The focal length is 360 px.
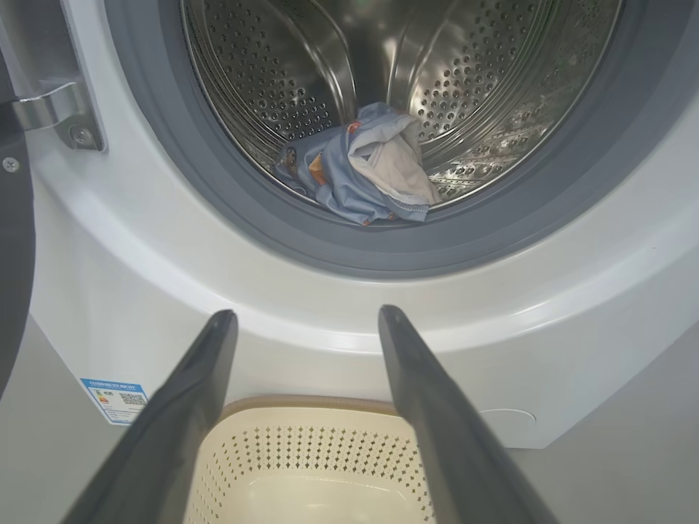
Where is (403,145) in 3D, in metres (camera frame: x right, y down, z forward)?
(0.052, -0.112, 0.347)

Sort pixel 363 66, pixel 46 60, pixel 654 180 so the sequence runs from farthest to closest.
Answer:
pixel 363 66 → pixel 654 180 → pixel 46 60

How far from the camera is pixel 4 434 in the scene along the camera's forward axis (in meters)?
0.40

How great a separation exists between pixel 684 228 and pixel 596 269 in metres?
0.06

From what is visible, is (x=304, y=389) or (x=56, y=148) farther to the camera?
(x=304, y=389)

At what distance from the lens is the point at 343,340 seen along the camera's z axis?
0.32 metres

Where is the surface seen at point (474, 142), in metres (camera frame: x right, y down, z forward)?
(0.178, -0.171, 0.522)

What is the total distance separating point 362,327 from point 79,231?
231mm

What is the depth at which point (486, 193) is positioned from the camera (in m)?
0.31

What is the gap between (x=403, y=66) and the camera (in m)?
0.48

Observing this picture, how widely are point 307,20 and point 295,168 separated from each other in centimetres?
24.2

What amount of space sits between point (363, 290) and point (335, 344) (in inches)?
2.43

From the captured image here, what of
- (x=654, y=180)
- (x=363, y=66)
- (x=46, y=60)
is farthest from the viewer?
(x=363, y=66)

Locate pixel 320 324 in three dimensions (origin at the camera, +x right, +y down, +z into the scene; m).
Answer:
(-0.026, 0.055, 0.315)

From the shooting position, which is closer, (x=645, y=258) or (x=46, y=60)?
(x=46, y=60)

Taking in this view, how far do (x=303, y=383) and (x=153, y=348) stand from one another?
14.5 cm

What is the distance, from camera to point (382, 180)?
1.036 ft

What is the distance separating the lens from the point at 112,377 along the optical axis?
0.34m

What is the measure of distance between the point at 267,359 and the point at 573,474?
425 millimetres

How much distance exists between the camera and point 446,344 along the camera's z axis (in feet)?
1.06

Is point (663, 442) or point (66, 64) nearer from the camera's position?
point (66, 64)

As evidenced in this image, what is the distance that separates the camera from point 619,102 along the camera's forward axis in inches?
8.71

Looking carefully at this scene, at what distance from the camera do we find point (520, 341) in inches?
12.52
